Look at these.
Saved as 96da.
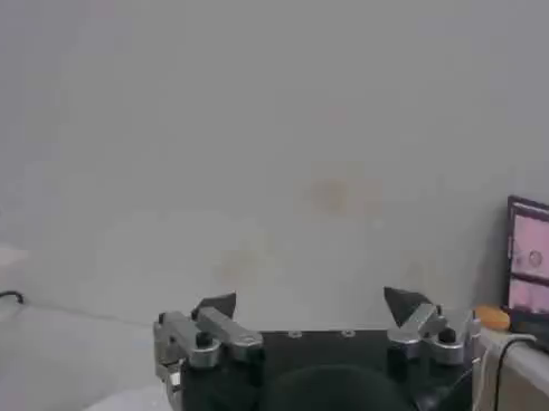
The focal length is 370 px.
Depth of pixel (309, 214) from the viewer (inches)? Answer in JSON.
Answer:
{"estimate_in": 27.7}
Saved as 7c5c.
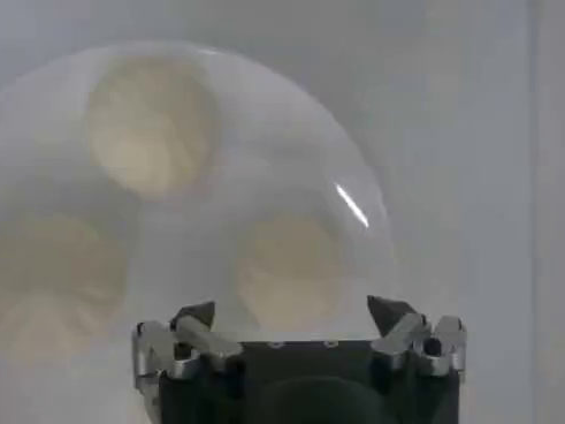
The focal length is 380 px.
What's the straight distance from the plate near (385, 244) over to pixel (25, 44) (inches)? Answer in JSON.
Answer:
{"estimate_in": 11.4}
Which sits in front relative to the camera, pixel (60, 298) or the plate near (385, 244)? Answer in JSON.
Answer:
{"estimate": "pixel (60, 298)"}
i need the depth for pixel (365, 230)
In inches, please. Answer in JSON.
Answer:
{"estimate_in": 12.0}
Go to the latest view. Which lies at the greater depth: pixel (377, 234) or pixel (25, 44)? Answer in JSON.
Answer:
{"estimate": "pixel (377, 234)"}
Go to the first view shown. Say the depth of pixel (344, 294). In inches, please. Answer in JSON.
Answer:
{"estimate_in": 28.4}
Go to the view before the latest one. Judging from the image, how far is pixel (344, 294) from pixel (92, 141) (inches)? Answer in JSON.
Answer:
{"estimate_in": 21.6}
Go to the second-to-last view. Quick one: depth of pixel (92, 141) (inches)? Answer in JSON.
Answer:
{"estimate_in": 26.8}
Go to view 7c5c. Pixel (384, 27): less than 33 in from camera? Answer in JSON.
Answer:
{"estimate": true}
